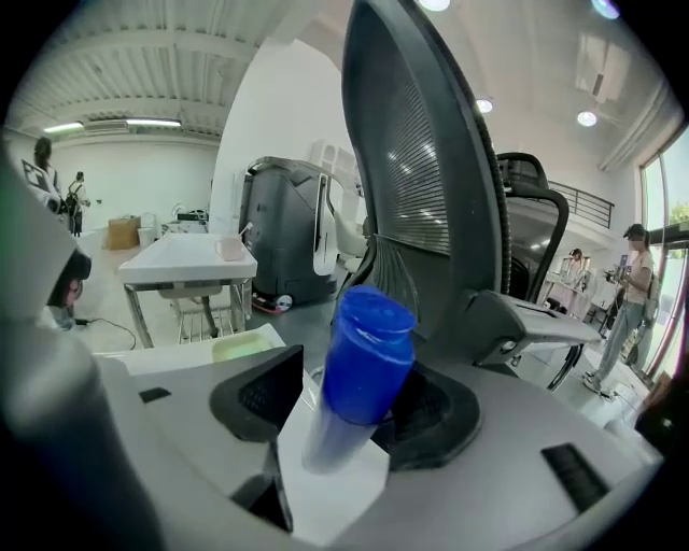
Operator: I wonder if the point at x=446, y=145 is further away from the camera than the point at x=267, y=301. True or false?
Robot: false
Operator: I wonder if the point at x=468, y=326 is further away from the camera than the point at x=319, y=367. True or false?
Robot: false
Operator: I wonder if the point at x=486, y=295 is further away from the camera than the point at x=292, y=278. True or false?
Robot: false
